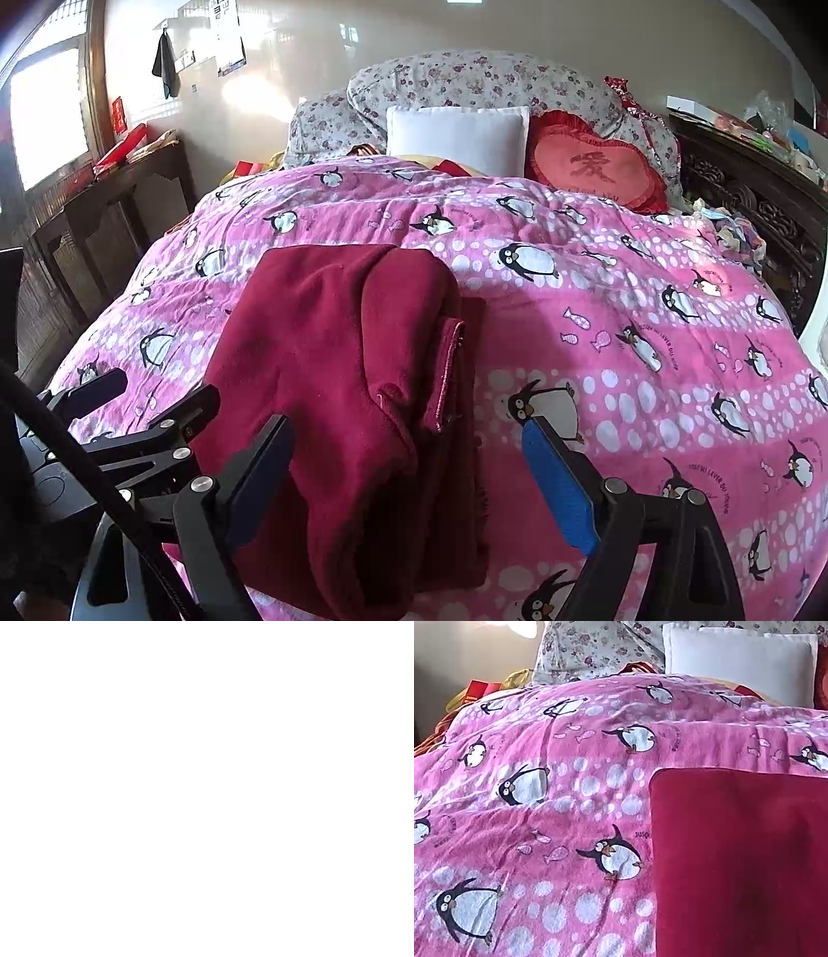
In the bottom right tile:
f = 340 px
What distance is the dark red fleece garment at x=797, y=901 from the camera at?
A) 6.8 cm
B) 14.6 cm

B

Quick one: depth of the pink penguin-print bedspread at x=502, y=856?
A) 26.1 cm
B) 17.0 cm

A

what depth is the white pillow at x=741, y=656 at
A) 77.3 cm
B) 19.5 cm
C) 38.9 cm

A

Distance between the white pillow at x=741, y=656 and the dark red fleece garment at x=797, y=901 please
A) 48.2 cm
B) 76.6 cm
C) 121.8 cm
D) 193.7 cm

B

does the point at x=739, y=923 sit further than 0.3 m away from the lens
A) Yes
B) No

B

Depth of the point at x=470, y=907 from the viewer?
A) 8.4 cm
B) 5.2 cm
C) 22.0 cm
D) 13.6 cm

C

